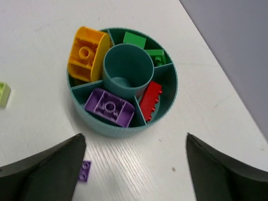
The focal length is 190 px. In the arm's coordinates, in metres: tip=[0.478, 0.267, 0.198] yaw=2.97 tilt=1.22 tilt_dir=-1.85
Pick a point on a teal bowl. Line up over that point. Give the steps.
Teal bowl: pixel (115, 129)
Going straight down, the gripper lands at: (108, 160)
Offset right in the picture ≈ -0.003 m
Offset up in the picture ≈ 0.030 m
Picture right, in the arm's axes = (cos(yaw), sin(yaw)) = (cos(2.97), sin(2.97)) = (-0.985, 0.171)
Picture up, in the arm's axes = (-sin(yaw), cos(yaw)) = (-0.171, -0.985)
Move = offset right × picture right + offset up × picture up = -0.003 × (-0.985, 0.171) + 0.030 × (-0.171, -0.985) = (-0.002, -0.030) m
Goal = tip + move = (0.478, 0.267) + (-0.002, -0.030) = (0.476, 0.237) m
Length of the move = √((-0.002)² + (-0.030)²) = 0.030 m
Lined up to begin with (within 0.02 m)? 0.030 ≥ 0.02, so no
